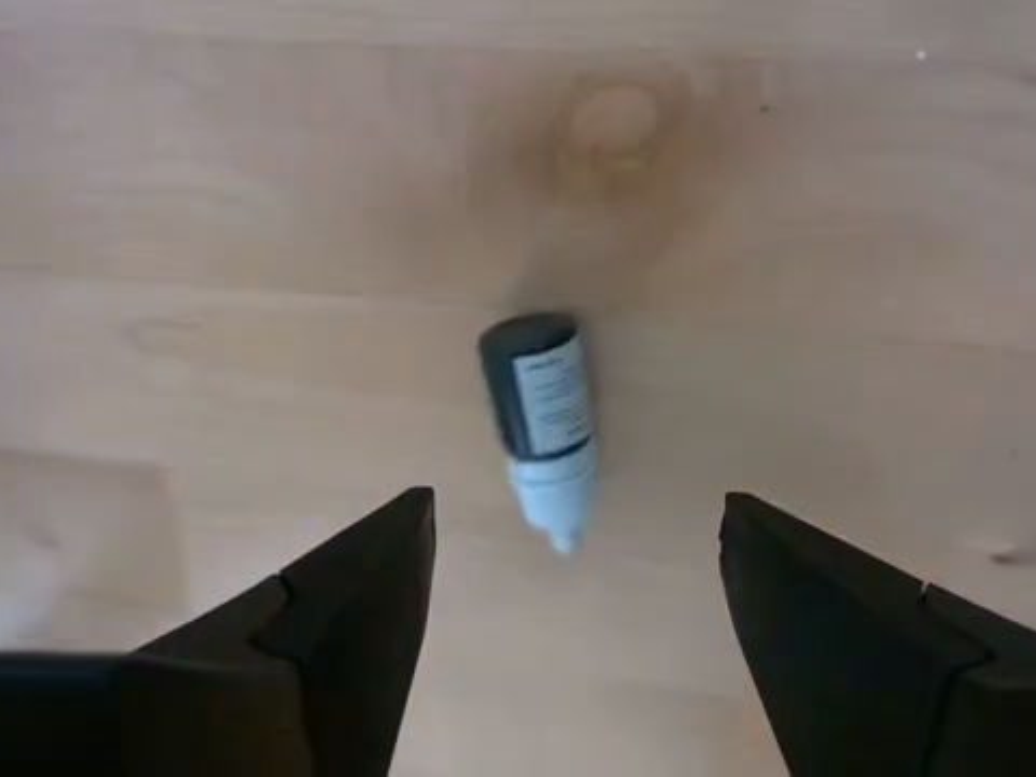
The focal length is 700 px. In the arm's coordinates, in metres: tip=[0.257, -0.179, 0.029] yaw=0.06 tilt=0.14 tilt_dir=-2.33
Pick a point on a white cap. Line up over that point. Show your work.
White cap: pixel (555, 482)
Spot straight below the gripper: (576, 422)
Error right in the picture ≈ -0.004 m
Error up in the picture ≈ -0.013 m
Picture right, in the arm's axes = (cos(yaw), sin(yaw)) = (cos(0.06), sin(0.06)) = (0.998, 0.060)
Picture up, in the arm's axes = (-sin(yaw), cos(yaw)) = (-0.060, 0.998)
Move = error right × picture right + error up × picture up = -0.004 × (0.998, 0.060) + (-0.013) × (-0.060, 0.998) = (-0.003, -0.013) m
New position = tip + move = (0.257, -0.179) + (-0.003, -0.013) = (0.254, -0.192) m
Length of the move = √((-0.003)² + (-0.013)²) = 0.013 m
Lined up already (within 0.02 m)? 0.013 < 0.02, so yes
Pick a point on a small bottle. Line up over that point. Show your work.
Small bottle: pixel (532, 346)
Spot straight below the gripper: (576, 422)
Error right in the picture ≈ -0.009 m
Error up in the picture ≈ 0.016 m
Picture right, in the arm's axes = (cos(yaw), sin(yaw)) = (cos(0.06), sin(0.06)) = (0.998, 0.060)
Picture up, in the arm's axes = (-sin(yaw), cos(yaw)) = (-0.060, 0.998)
Move = error right × picture right + error up × picture up = -0.009 × (0.998, 0.060) + 0.016 × (-0.060, 0.998) = (-0.010, 0.015) m
New position = tip + move = (0.257, -0.179) + (-0.010, 0.015) = (0.247, -0.164) m
Length of the move = √((-0.010)² + 0.015²) = 0.018 m
Lined up already (within 0.02 m)? 0.018 < 0.02, so yes
